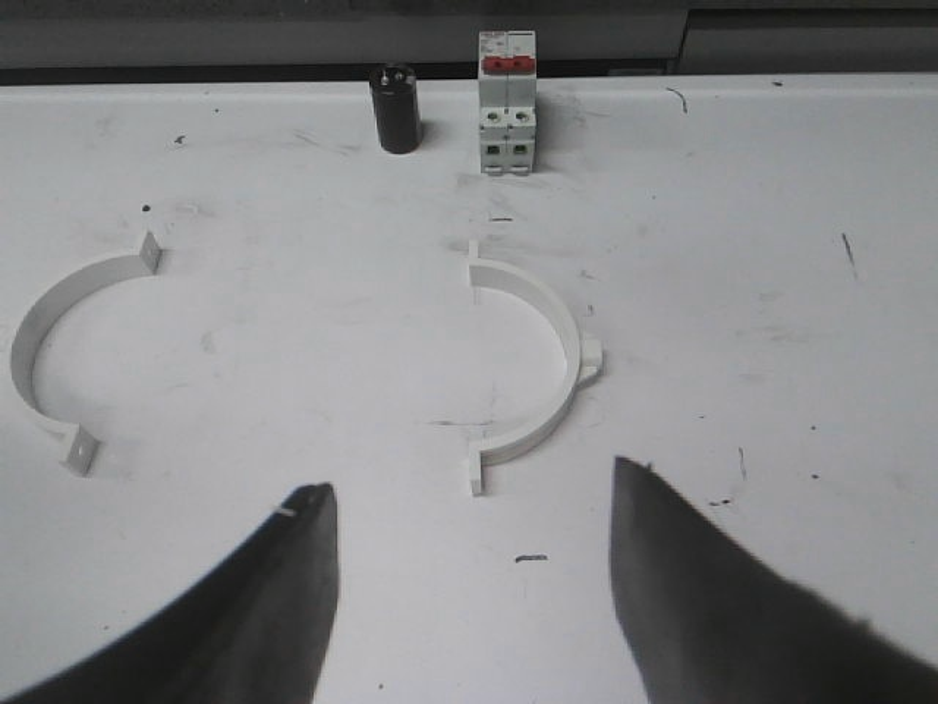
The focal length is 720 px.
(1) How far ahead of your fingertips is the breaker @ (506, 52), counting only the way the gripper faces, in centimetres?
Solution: 37 cm
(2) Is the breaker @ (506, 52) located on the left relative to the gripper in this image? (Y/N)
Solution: N
